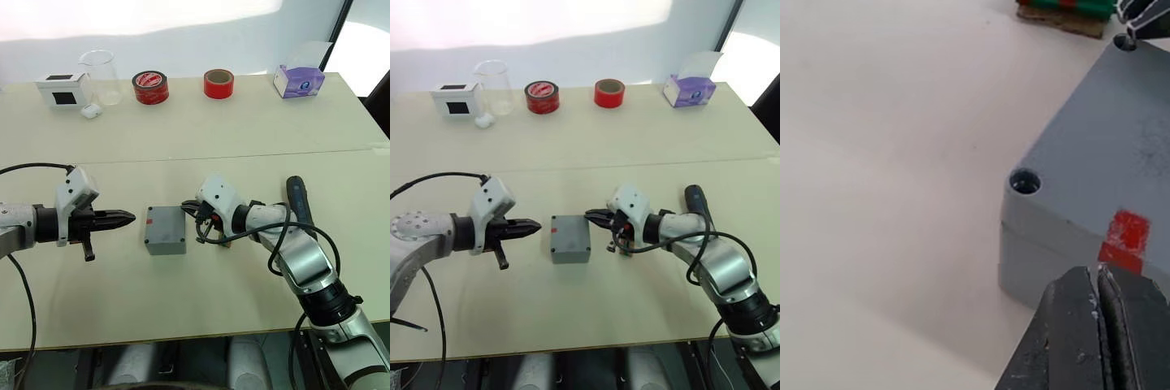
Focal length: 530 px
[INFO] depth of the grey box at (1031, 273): 14.8cm
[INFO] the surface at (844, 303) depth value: 16.4cm
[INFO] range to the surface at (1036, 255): 14.0cm
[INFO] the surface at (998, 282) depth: 16.4cm
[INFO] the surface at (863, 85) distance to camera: 21.6cm
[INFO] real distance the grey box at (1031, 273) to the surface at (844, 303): 5.9cm
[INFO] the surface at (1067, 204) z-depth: 12.6cm
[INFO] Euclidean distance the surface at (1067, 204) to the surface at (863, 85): 12.0cm
